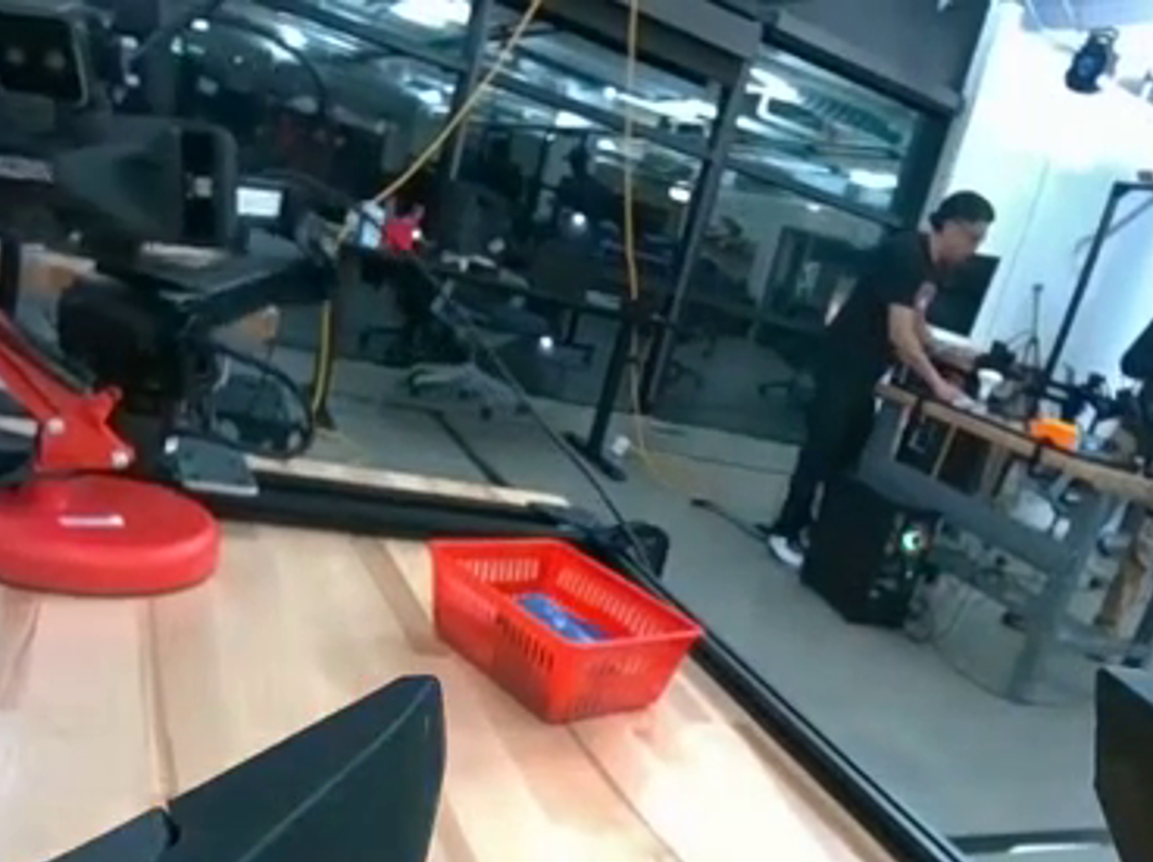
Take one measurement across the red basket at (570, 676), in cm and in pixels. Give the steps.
Real size ≈ 16.7 cm
Edge pixels: (432, 555), (658, 695)
Size in the image = √((658 − 432)² + (695 − 555)²) = 266 px
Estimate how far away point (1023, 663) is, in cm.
342.2
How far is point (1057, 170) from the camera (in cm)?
507.1
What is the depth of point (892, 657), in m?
3.56
